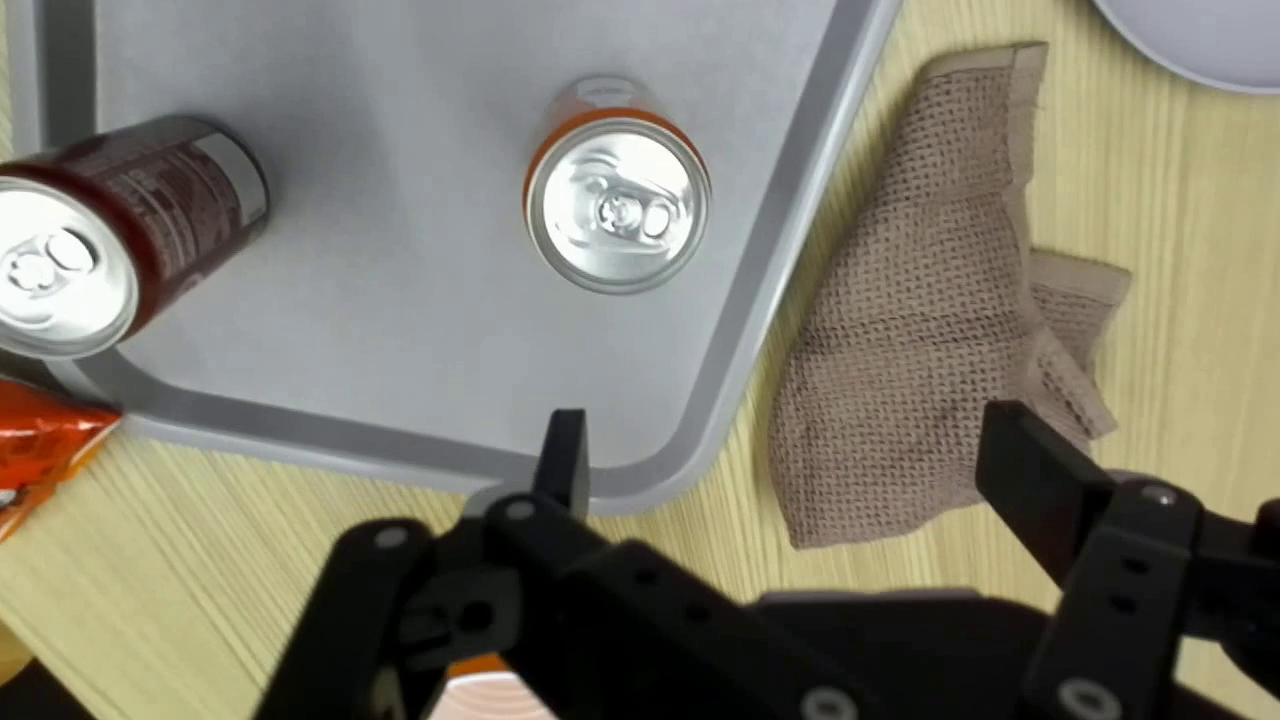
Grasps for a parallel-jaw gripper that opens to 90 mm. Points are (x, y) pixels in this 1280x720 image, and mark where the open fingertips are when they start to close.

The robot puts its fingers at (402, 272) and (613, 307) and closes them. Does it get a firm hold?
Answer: No

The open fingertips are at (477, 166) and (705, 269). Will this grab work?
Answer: Yes

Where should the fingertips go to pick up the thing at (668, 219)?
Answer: [[498, 212], [726, 154]]

